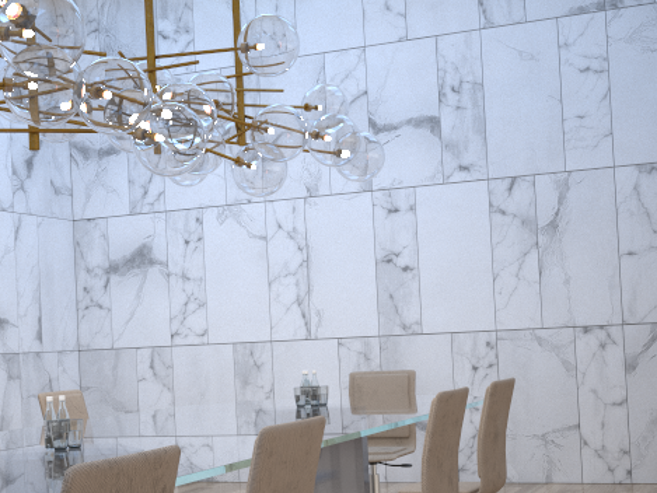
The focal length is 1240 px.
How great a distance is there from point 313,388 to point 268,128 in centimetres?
208

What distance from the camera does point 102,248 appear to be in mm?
11665

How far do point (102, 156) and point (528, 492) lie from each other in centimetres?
505

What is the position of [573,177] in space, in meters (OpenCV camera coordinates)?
(1.95, -0.55, 10.21)

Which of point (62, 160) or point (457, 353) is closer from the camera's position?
point (457, 353)

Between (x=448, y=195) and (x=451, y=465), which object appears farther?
(x=448, y=195)

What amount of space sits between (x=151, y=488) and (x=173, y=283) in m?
8.70

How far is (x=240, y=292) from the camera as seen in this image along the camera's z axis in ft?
36.6

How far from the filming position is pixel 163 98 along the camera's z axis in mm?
4995

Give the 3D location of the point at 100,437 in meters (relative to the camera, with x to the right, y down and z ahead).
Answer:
(-1.03, 0.86, 5.51)

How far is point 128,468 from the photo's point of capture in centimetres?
262

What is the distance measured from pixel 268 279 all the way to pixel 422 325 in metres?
1.47

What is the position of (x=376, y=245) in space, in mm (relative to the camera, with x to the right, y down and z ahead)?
(402, -3, 10742)

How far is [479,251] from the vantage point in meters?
10.4

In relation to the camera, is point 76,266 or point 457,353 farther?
point 76,266

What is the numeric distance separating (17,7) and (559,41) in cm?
716

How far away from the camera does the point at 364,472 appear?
24.4ft

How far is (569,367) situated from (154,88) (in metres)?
5.29

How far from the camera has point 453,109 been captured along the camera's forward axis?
34.7 feet

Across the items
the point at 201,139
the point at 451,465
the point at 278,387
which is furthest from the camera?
the point at 278,387

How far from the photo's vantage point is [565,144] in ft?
33.6

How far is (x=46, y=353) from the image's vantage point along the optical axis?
1117 cm

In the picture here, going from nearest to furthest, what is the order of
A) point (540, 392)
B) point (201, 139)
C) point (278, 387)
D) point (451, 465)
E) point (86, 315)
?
point (201, 139), point (451, 465), point (540, 392), point (278, 387), point (86, 315)
